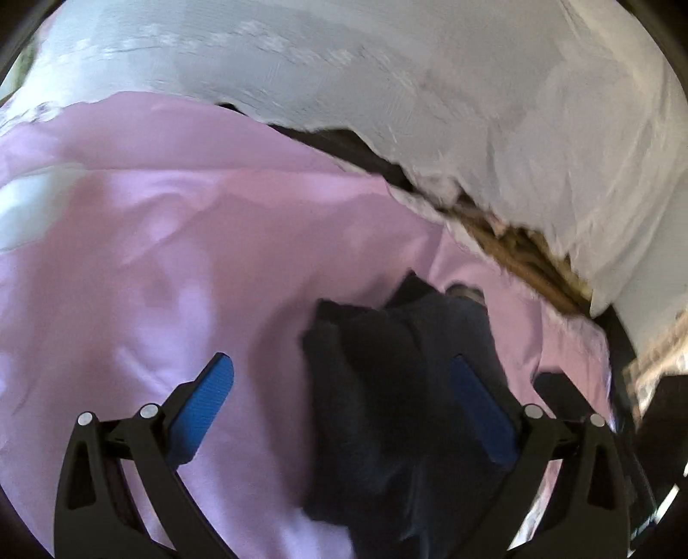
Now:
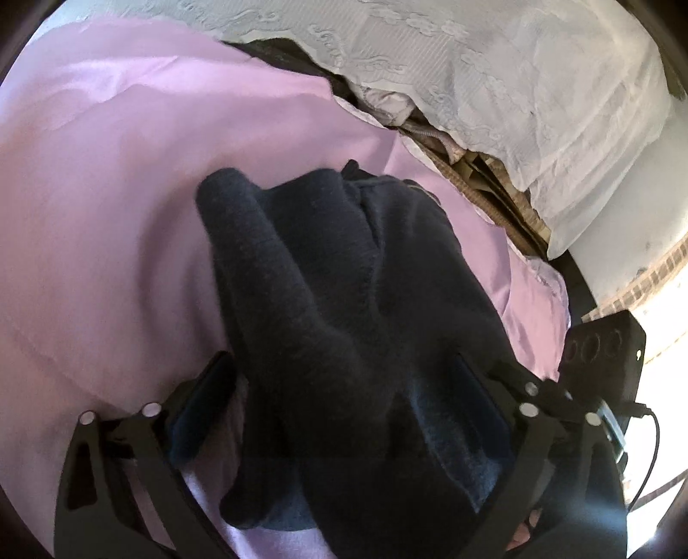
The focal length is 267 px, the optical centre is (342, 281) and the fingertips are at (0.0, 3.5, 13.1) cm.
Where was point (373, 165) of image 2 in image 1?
[423, 265]
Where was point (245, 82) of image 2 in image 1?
[318, 190]
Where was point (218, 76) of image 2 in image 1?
[291, 185]
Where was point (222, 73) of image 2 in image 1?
[295, 181]
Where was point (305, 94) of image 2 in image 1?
[367, 195]
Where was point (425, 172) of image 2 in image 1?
[469, 261]
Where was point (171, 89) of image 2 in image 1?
[252, 200]
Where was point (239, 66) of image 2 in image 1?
[309, 172]
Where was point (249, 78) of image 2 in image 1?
[321, 186]
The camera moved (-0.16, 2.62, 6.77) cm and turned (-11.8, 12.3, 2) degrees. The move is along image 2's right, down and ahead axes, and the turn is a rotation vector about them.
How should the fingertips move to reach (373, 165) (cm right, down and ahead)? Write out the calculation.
Same point in image 1: (423, 265)
Lens distortion: too large to triangulate
Depth ~ 23.2 cm
Right of the camera ~ 2.9 cm
Down from the camera ~ -10.9 cm
Offset = (right, down, depth) - fingertips = (2.9, -10.9, 23.2) - (0.0, 3.5, 13.1) = (2.9, -14.4, 10.1) cm
Would the fingertips close on that exact spot? no
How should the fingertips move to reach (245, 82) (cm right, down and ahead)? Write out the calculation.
Same point in image 1: (318, 190)
Lens distortion: too large to triangulate
Depth ~ 18.1 cm
Right of the camera ~ -8.9 cm
Down from the camera ~ -18.3 cm
Offset = (right, down, depth) - fingertips = (-8.9, -18.3, 18.1) - (0.0, 3.5, 13.1) = (-8.9, -21.8, 5.0) cm
Would the fingertips close on that exact spot? no
